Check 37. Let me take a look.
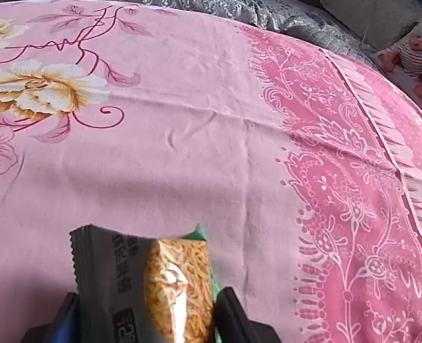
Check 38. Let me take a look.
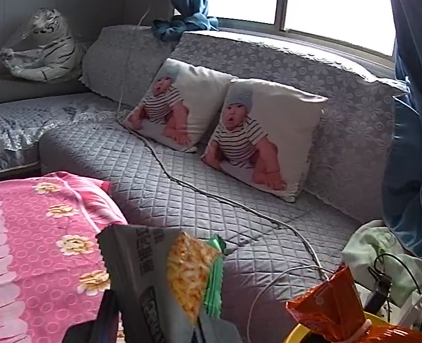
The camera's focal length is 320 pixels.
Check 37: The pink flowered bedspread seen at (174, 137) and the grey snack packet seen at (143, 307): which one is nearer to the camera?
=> grey snack packet
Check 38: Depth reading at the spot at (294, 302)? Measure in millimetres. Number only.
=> 189
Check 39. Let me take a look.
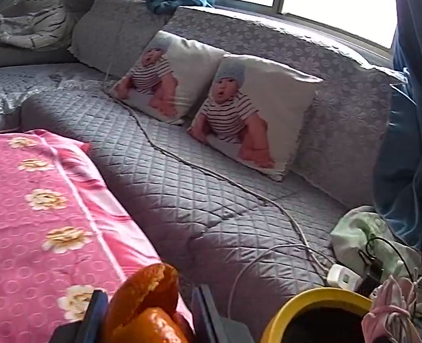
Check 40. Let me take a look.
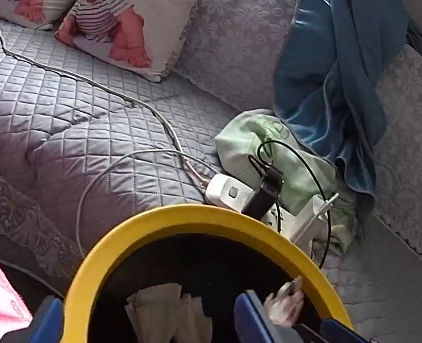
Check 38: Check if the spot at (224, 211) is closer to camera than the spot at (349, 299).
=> no
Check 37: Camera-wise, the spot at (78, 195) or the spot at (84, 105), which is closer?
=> spot at (78, 195)
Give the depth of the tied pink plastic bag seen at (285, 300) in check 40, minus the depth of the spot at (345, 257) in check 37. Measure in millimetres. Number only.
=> 87
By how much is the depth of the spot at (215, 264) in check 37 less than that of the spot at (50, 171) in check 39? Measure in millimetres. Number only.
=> 267
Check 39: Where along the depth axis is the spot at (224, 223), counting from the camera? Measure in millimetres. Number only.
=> 667
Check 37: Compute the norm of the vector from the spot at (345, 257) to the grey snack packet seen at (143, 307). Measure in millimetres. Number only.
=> 141
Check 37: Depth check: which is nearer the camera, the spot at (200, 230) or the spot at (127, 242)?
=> spot at (127, 242)
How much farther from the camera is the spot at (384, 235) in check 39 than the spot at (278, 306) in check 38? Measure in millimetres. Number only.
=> 111
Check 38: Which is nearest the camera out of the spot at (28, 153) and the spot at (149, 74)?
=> spot at (28, 153)
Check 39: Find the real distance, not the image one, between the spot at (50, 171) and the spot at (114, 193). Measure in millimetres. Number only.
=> 324
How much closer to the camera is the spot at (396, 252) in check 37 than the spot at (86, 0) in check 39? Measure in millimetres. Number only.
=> 1845
